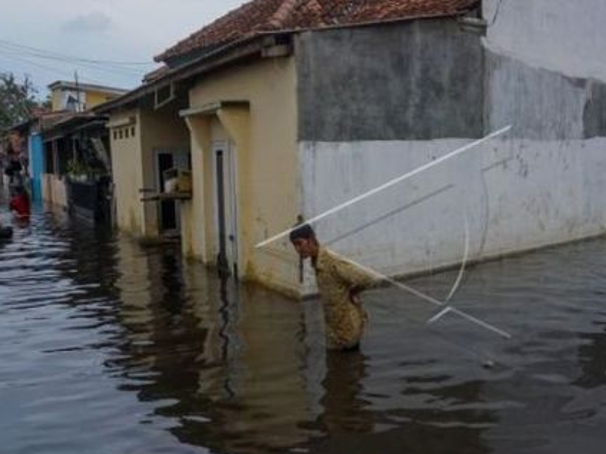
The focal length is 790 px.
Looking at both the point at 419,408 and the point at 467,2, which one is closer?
the point at 419,408

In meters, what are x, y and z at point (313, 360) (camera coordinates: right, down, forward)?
(0.10, 1.31, 7.77)

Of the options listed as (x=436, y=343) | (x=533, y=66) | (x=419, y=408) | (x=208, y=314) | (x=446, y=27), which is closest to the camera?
(x=419, y=408)

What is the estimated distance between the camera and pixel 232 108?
38.4 ft

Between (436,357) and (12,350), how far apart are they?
4.46m

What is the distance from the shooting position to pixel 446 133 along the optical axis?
1238 cm

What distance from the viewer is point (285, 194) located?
1080 cm

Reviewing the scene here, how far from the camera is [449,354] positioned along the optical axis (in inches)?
306

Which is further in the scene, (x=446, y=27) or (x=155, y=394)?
(x=446, y=27)

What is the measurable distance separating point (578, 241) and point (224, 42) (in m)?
8.40

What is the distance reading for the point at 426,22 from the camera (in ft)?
39.1

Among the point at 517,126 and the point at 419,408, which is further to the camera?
the point at 517,126

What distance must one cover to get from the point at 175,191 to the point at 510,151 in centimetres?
617

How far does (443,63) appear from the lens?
12249 millimetres

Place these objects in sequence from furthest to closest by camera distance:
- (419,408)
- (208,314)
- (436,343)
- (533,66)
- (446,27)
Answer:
(533,66) → (446,27) → (208,314) → (436,343) → (419,408)

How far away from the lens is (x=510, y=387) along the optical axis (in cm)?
662

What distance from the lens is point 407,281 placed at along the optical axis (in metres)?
11.9

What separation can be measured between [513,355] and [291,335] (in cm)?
252

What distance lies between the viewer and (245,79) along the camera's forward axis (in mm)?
11815

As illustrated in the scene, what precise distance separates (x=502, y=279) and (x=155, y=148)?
28.3 ft

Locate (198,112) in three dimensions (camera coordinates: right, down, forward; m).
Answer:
(-1.59, -1.75, 12.38)

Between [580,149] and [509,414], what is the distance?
38.1 feet

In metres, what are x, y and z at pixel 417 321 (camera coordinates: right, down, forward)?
(1.36, 1.13, 9.30)
